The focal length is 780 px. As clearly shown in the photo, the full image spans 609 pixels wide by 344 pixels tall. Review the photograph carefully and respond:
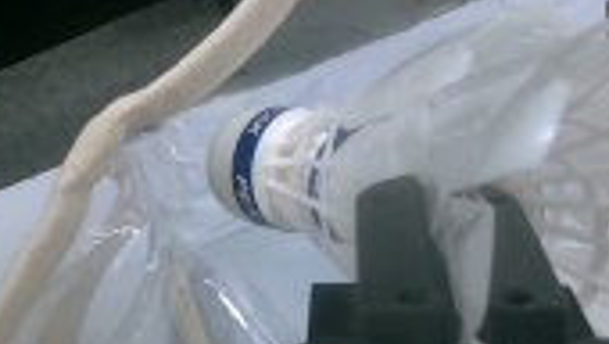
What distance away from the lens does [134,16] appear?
1523 millimetres

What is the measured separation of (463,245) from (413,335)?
18 millimetres

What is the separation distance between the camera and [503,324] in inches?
2.98

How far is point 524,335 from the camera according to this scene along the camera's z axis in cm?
7.6

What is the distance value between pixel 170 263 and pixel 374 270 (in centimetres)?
25.8

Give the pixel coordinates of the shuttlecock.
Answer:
(603, 155)

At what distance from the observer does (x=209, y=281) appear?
32.7cm

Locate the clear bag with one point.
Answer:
(141, 284)

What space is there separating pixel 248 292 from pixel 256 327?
1.8 centimetres

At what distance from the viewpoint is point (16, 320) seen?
5.24 inches

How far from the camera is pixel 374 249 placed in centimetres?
9.2

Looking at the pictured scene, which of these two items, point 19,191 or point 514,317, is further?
point 19,191

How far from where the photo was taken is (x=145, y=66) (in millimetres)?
1448

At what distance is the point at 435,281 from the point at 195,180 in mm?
290

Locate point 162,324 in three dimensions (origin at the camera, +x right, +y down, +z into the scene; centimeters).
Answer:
(-5.7, 6.2, 32.0)

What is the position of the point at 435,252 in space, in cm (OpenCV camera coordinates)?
(1.6, 1.0, 9.3)

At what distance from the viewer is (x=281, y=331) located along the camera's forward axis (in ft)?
1.007
